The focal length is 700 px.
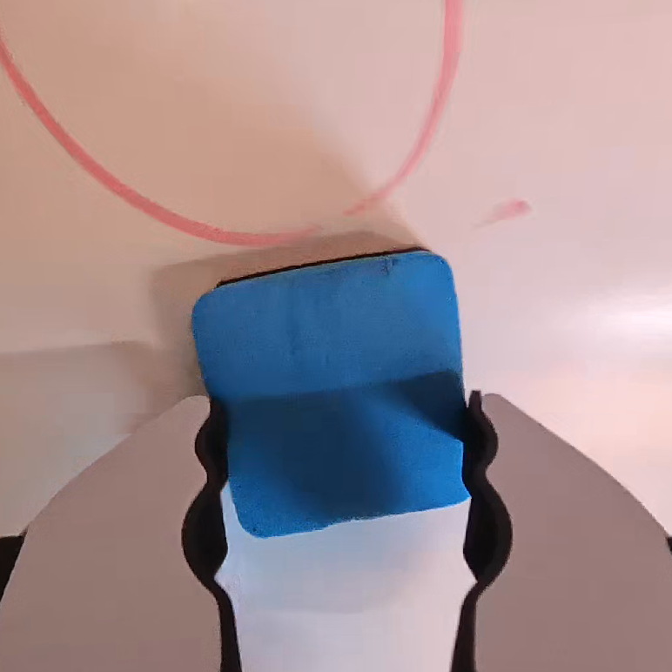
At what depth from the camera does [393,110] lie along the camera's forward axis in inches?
5.82

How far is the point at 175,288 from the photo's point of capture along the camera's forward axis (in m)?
0.152

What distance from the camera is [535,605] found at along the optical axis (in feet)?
0.253

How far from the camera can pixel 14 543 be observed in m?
0.089

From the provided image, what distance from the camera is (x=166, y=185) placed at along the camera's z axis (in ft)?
0.488

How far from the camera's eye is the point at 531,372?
6.20 inches

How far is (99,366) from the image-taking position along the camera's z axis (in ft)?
0.506

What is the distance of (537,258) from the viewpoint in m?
0.153
